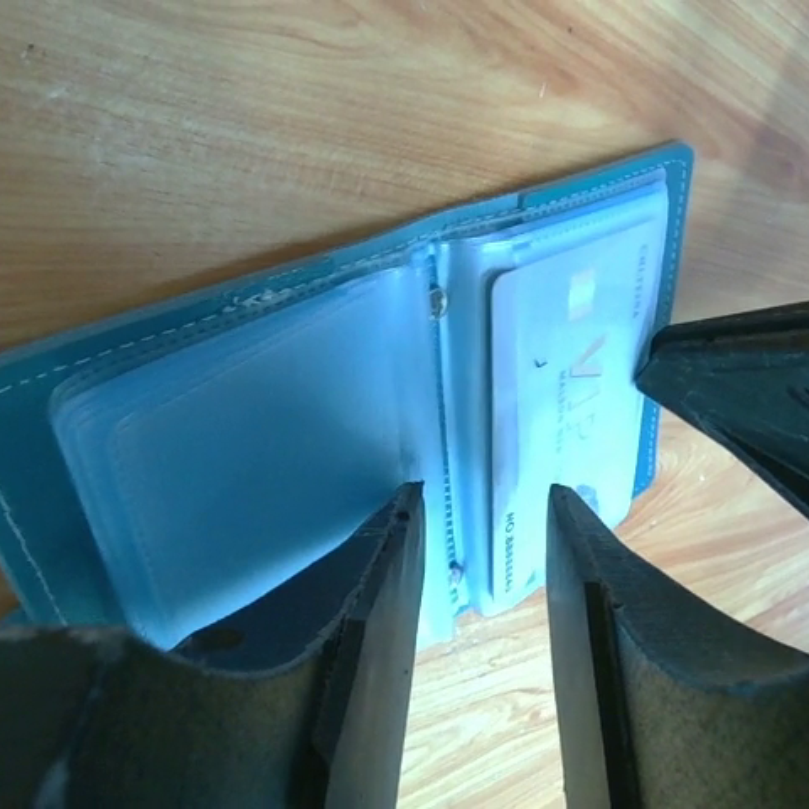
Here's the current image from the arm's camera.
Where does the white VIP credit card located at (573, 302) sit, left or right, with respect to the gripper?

right

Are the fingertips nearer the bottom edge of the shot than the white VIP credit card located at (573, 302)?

yes

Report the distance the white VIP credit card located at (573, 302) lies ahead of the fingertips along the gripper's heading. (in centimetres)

3.6cm

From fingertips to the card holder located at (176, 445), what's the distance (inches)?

2.5in

